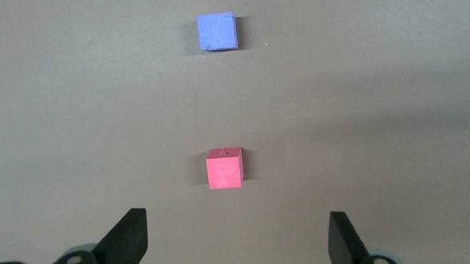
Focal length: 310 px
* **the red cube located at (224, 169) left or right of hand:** Left
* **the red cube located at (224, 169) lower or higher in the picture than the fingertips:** Higher
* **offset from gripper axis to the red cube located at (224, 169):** Left by 51 millimeters, down by 77 millimeters
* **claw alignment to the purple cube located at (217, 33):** Left by 59 millimeters, up by 163 millimeters
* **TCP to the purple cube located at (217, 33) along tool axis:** 373 millimeters
